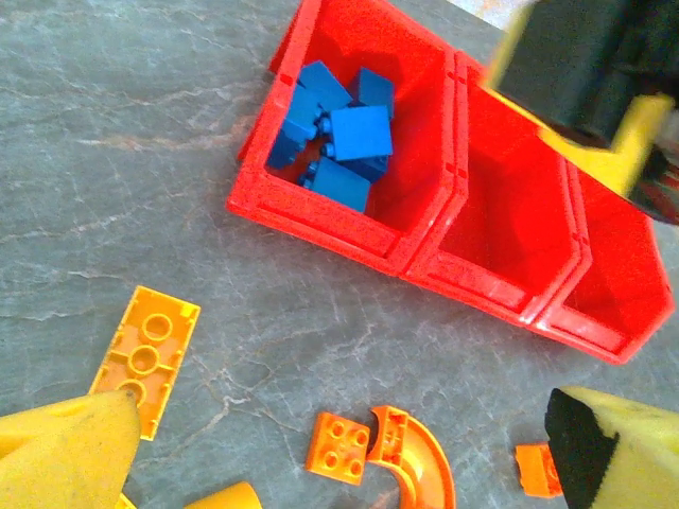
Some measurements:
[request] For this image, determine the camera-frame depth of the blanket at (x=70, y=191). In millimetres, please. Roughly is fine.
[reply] not in view
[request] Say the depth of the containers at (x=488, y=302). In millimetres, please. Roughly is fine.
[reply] roughly 301 mm
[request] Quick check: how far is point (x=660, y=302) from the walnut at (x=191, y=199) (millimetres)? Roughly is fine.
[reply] not in view
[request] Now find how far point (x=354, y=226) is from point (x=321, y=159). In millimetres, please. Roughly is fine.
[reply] roughly 51 mm
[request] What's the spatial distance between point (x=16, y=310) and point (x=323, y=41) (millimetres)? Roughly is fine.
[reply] roughly 265 mm
